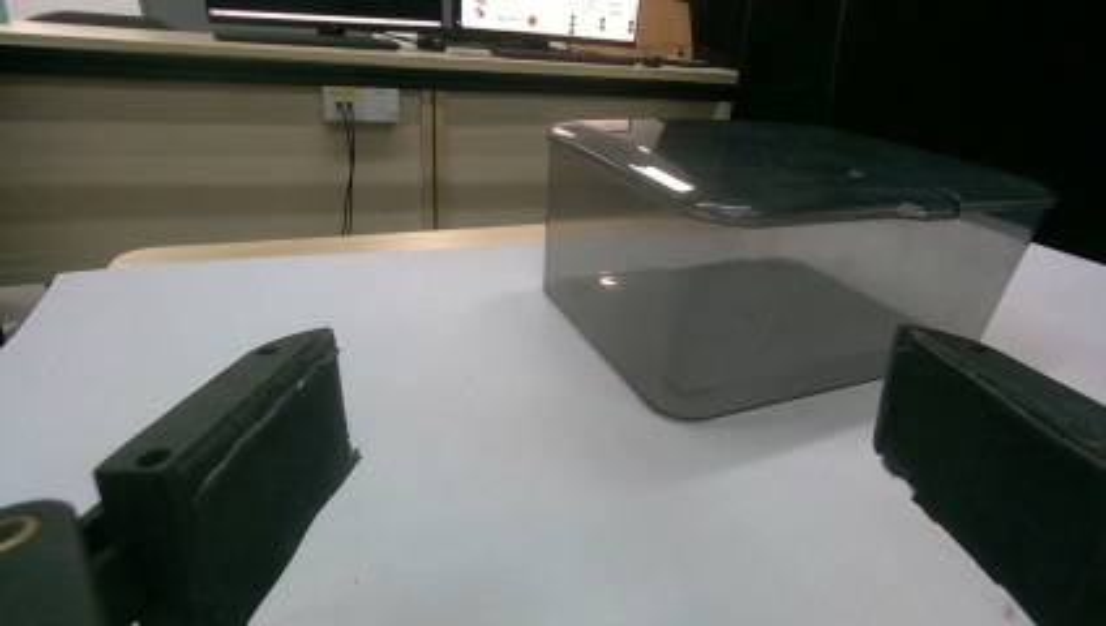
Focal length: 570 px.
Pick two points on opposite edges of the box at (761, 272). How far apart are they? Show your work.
Actual size ≈ 25.4 cm
Edge pixels: (546, 265), (1008, 281)
Size in the image = √((1008 − 546)² + (281 − 265)²) = 462 px
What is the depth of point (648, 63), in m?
1.724
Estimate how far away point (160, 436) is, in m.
0.061
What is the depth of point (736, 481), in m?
0.225
